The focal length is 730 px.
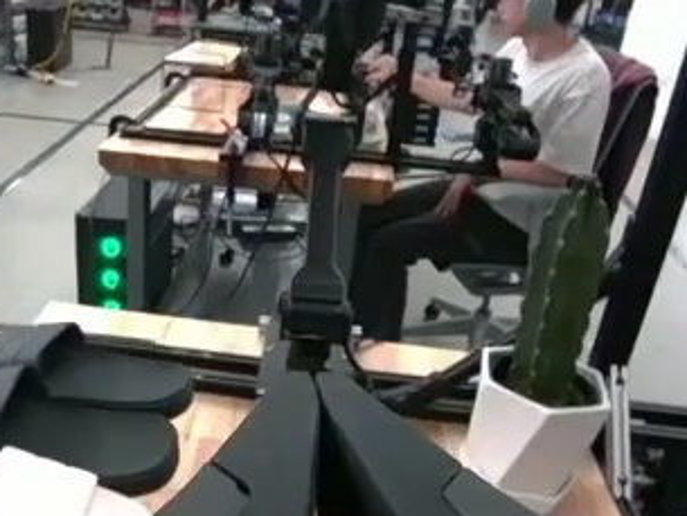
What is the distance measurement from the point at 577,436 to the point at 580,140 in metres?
1.442

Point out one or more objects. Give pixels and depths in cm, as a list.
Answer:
- black slides (34, 397): 59.8 cm

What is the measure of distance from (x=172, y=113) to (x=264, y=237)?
103.0 cm

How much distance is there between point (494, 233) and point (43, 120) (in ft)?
12.930

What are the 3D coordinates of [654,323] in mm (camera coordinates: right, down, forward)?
(1356, 292, 3382)

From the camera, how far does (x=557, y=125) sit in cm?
206.5

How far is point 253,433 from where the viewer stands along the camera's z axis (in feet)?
0.268

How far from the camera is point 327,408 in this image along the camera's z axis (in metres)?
0.091

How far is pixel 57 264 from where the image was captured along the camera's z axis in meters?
3.121

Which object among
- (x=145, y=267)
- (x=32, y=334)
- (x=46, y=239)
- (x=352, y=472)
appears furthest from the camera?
(x=46, y=239)

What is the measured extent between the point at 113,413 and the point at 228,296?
2281 mm

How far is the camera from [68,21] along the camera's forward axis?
5878mm

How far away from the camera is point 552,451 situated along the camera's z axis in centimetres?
79.5

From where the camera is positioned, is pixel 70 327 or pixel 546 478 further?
pixel 546 478

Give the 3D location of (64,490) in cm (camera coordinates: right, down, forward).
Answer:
(-19.4, 16.1, 48.3)

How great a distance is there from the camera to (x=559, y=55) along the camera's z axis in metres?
2.120

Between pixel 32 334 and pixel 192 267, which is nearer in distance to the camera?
pixel 32 334

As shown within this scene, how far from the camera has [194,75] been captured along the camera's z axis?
2648mm
